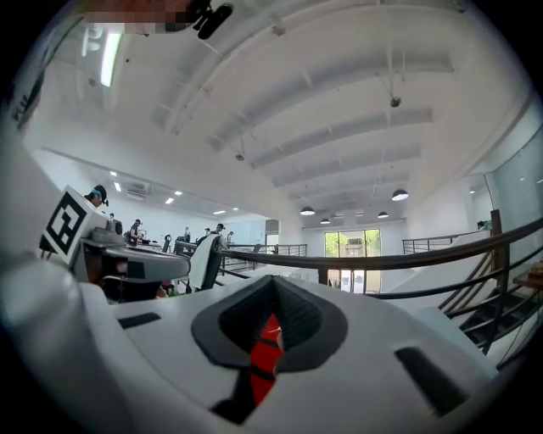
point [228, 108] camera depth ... 2.26 m
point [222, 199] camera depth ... 3.90 m
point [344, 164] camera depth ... 4.15 m
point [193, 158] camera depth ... 3.02 m
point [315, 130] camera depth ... 2.99 m
